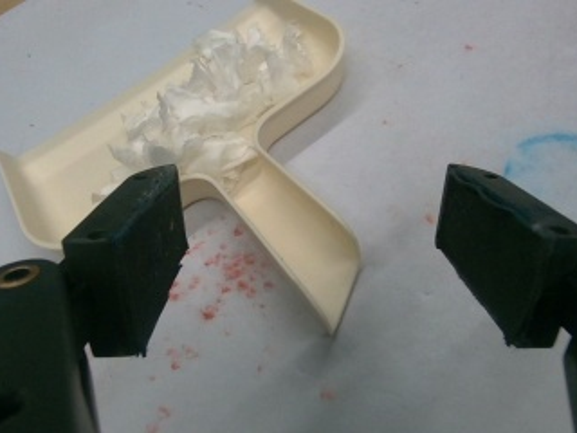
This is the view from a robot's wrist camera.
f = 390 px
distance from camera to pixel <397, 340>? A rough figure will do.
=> 0.13 m.
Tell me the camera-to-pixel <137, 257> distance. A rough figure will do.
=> 0.08 m.
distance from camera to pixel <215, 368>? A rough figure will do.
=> 0.14 m.
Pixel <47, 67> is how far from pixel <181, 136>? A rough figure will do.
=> 0.16 m.
